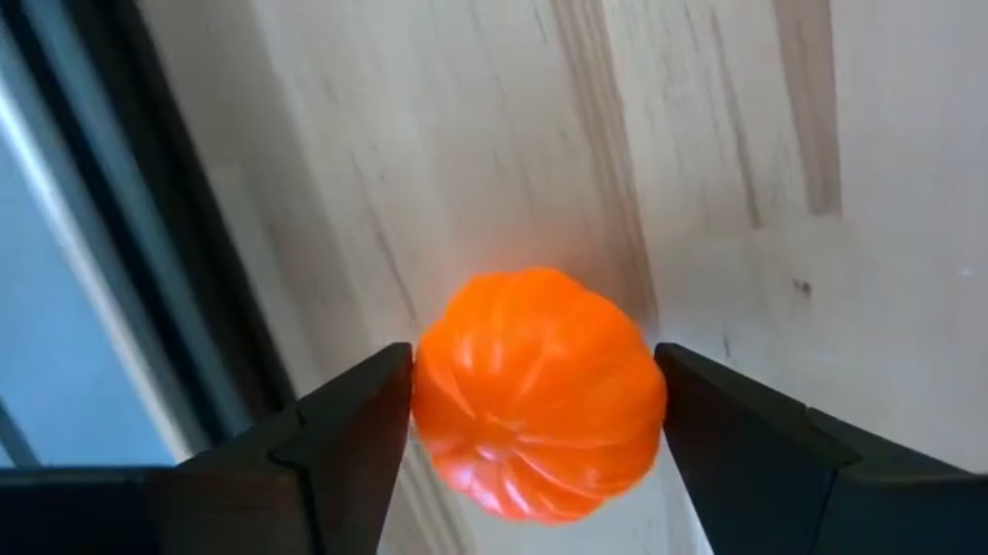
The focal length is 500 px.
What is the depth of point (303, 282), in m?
0.122
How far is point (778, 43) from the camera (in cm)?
9.9
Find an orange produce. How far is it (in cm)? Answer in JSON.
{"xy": [541, 393], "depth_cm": 8.6}
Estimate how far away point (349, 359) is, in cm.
12.8
